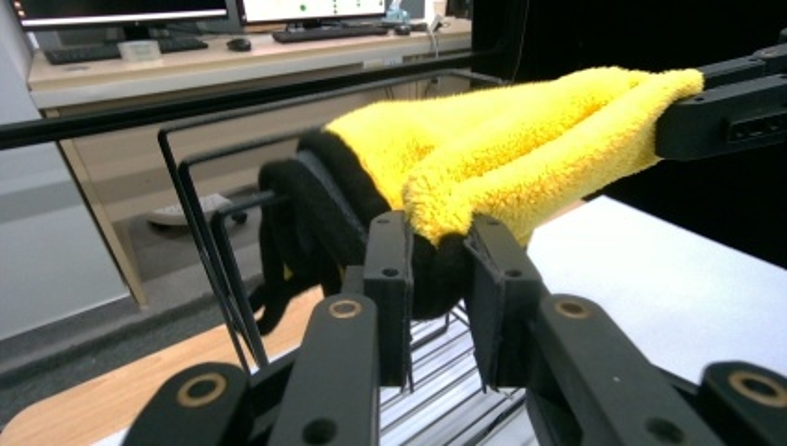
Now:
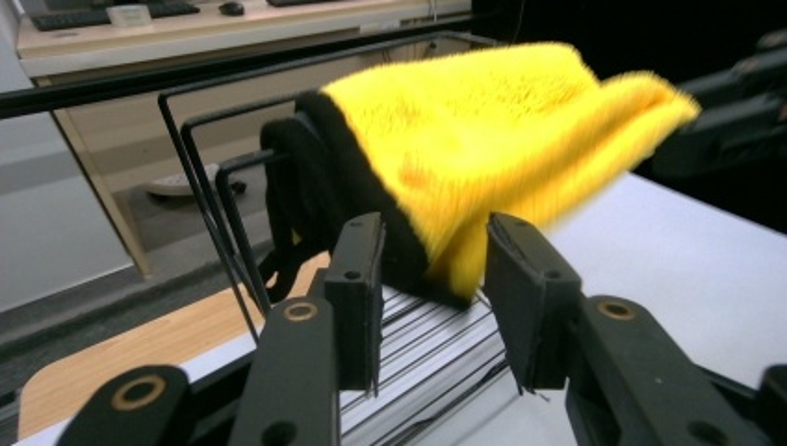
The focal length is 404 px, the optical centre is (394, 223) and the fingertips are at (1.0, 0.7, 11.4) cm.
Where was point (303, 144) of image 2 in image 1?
[305, 187]
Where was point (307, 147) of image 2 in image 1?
[310, 191]
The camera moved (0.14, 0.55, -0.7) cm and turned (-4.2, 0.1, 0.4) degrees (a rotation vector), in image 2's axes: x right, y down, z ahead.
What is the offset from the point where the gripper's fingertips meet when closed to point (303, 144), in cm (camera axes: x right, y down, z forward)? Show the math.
In image 1: (305, 187)
Lens distortion: small, but there's too little parallax to triangulate reliably
Depth by eye ≈ 16.1 cm
Right of the camera = (x - centre x) · depth / focal length = (303 - 394) · 16.1 / 404 = -3.6 cm
Down from the camera = (y - centre y) · depth / focal length = (144 - 223) · 16.1 / 404 = -3.1 cm
Offset = (right, down, depth) - fingertips = (-3.6, -3.1, 16.1) - (1.0, 0.7, 11.4) = (-4.6, -3.8, 4.7) cm
Between the fingers? no
